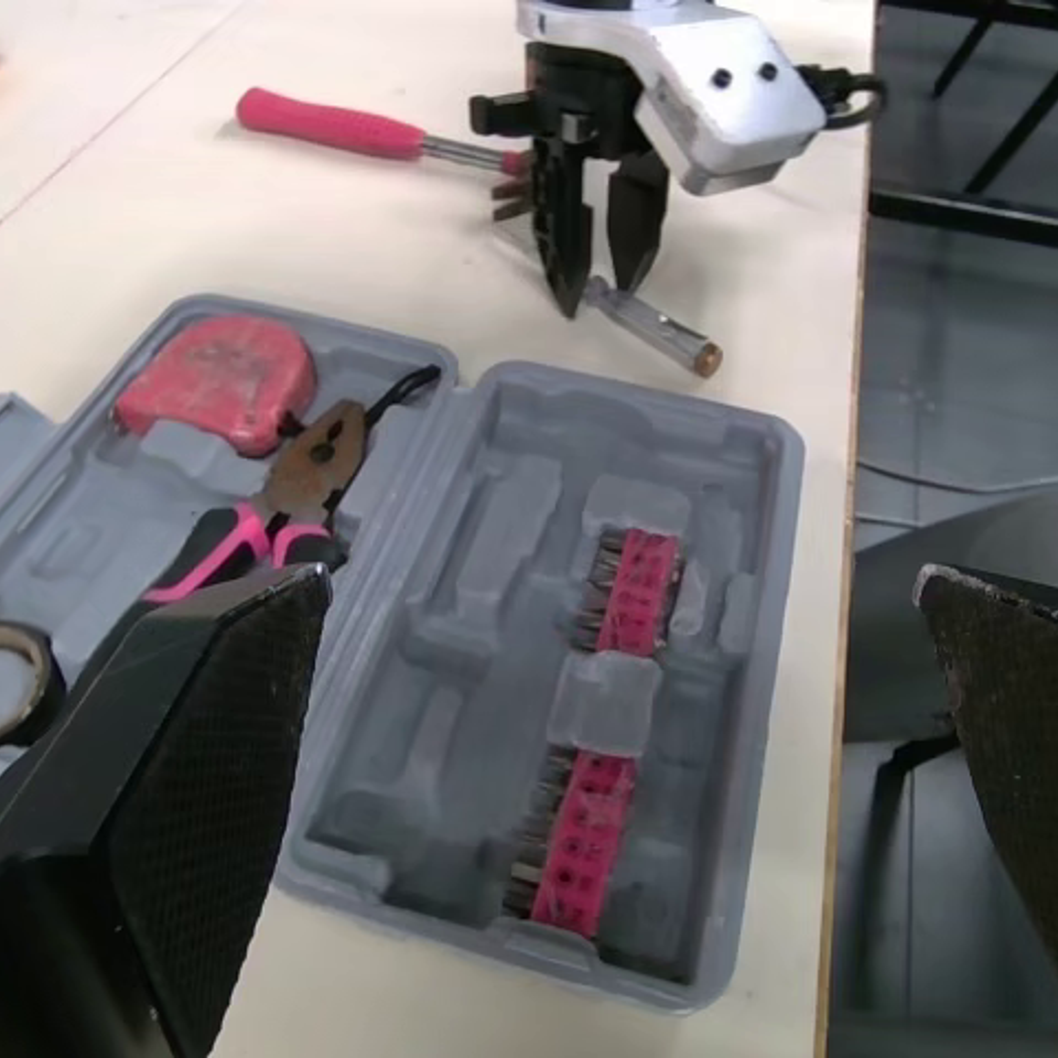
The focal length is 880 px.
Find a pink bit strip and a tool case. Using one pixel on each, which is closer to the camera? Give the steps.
Pink bit strip: pixel (594, 810), depth ≈ 23.2 cm
Tool case: pixel (481, 505), depth ≈ 29.1 cm
Comparison: 23.2 < 29.1
Answer: pink bit strip
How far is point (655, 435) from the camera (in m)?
0.316
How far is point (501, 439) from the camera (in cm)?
31.3
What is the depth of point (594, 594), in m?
0.275
